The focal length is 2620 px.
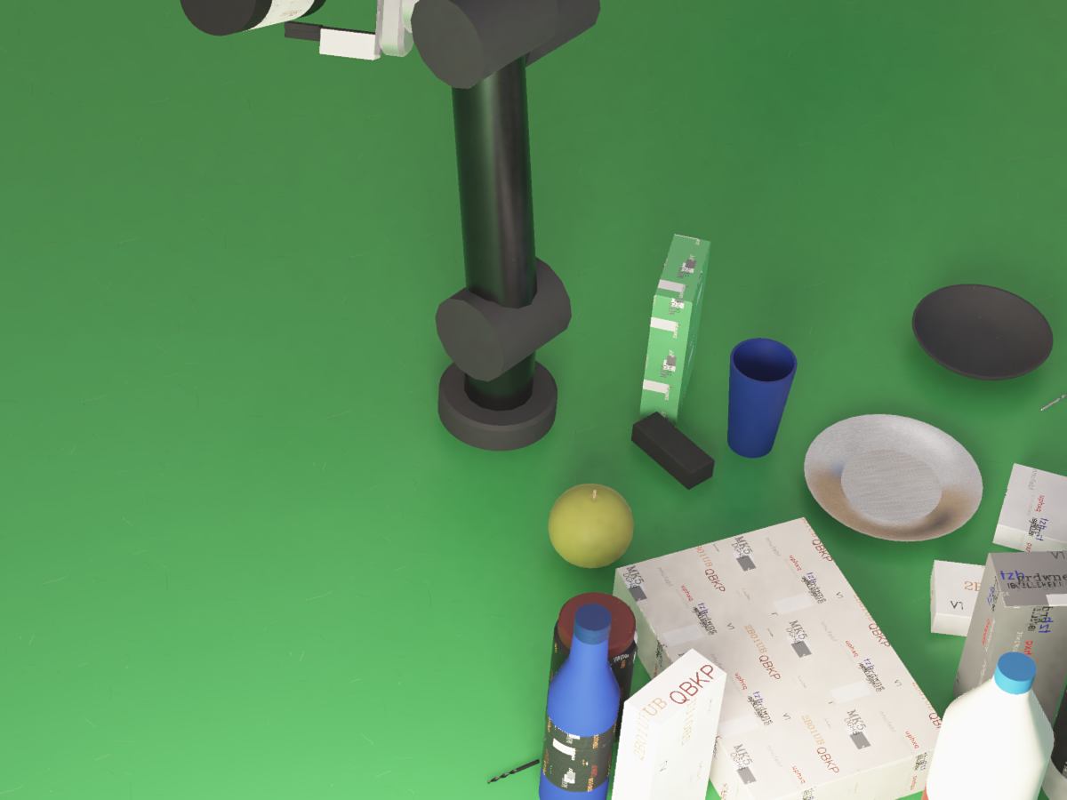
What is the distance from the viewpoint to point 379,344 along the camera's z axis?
2.690 m

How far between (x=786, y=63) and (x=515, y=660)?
99.5cm

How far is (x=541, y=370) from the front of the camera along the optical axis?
103.36 inches

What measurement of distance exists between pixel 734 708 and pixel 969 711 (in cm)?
30.2

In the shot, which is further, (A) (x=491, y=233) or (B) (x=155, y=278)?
(B) (x=155, y=278)

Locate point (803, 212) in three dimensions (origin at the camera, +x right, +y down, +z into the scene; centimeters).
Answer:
(29.8, -20.7, 288.9)

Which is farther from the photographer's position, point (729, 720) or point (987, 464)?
point (987, 464)

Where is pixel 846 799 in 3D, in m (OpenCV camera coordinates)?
(0.272, 0.346, 2.268)

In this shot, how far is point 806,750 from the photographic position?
2.261 m

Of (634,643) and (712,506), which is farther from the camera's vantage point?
(712,506)

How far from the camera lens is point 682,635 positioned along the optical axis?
2349 mm

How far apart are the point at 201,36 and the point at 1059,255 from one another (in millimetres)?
1018

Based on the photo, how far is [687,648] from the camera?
7.671 ft

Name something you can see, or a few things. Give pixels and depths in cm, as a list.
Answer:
- box (1020,622): 224.1 cm
- block (672,450): 256.8 cm

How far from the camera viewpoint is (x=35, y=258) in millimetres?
2754

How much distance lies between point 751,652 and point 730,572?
0.319 feet

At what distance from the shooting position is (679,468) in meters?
2.559

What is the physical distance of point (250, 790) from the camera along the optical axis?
89.18 inches
